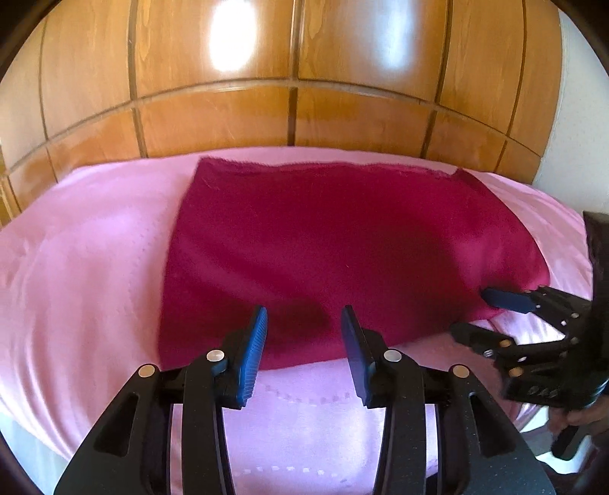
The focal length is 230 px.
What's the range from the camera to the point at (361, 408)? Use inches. 4.5 inches.
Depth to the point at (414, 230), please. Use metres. 0.198 metres.
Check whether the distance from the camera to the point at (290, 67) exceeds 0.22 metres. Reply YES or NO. YES.
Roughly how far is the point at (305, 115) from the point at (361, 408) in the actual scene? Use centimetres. 54.2 centimetres.
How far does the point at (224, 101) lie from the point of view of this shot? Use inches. 16.3 inches.
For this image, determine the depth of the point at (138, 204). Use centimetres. 25.7 centimetres.
